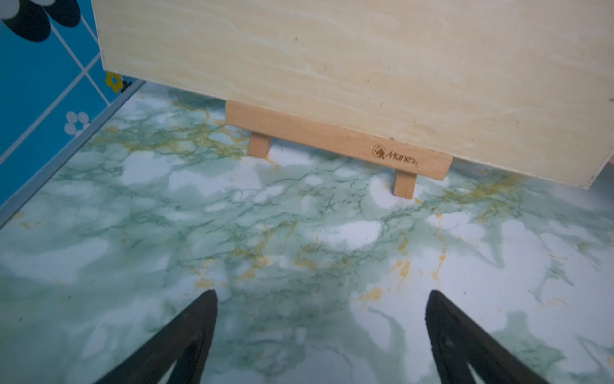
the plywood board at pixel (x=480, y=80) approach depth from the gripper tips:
97mm
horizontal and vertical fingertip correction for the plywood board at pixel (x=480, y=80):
Right 111mm, up 79mm
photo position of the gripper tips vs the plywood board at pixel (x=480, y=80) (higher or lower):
Lower
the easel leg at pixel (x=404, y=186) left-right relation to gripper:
Right
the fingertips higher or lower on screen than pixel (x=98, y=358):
Higher
